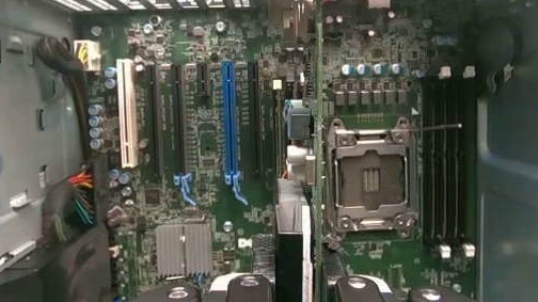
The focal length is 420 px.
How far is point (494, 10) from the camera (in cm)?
31.8
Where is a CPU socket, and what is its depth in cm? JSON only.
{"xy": [373, 177], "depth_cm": 35.1}
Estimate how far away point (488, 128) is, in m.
0.344
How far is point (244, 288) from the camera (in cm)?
10.4
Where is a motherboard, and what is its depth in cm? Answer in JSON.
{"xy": [202, 114], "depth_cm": 34.5}
